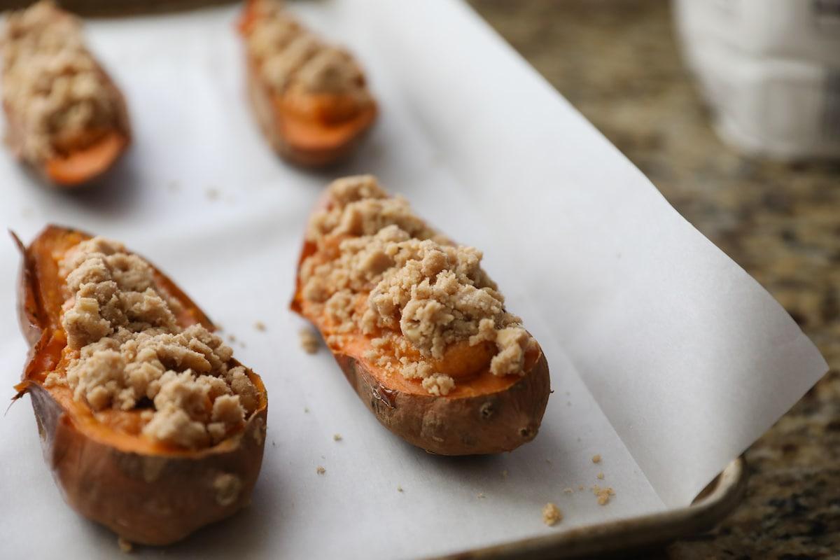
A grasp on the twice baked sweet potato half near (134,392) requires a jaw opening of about 5.8 cm.
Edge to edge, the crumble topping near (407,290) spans 4.5 cm.
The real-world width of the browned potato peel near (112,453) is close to 6.0 cm.
